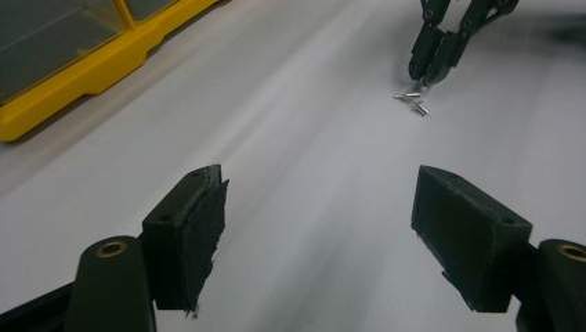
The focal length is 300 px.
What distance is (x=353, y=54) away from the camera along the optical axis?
0.935 ft

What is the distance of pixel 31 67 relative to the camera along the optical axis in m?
0.22

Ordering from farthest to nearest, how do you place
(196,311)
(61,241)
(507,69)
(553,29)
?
(553,29) > (507,69) > (61,241) > (196,311)

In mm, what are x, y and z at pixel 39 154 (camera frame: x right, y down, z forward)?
(-190, -9, 223)

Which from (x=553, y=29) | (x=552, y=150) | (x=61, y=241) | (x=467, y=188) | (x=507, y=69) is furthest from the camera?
(x=553, y=29)

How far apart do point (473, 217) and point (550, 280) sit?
0.02m

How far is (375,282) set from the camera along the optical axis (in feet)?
0.57

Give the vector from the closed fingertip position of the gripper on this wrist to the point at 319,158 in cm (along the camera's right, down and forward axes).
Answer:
(1.0, -1.3, 10.8)

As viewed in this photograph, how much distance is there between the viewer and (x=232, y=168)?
0.711 feet

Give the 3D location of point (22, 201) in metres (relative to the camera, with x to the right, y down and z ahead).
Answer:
(-0.183, 0.024, 0.202)

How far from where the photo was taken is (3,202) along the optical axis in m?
0.20

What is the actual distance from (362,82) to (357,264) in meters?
0.16

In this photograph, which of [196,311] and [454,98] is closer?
[196,311]

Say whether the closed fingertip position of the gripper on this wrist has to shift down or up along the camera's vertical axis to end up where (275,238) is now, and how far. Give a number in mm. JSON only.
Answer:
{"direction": "down", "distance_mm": 38}

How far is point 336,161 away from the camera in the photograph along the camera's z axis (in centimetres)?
22.0

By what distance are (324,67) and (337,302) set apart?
0.652 ft

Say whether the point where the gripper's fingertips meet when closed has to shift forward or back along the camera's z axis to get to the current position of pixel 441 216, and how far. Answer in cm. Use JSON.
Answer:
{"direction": "back", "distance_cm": 2.6}

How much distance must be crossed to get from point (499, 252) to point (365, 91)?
20.8cm

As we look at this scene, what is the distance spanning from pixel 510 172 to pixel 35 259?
319 mm

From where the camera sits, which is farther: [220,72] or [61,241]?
[220,72]

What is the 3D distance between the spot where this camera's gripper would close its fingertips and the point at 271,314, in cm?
9.3

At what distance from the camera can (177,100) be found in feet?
0.83

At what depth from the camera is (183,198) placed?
0.255 feet

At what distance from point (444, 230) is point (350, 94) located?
18.9 centimetres

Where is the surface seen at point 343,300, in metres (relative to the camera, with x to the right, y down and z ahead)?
(0.028, 0.076, 0.169)

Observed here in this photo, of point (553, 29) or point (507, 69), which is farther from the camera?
point (553, 29)

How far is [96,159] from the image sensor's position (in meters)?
0.22
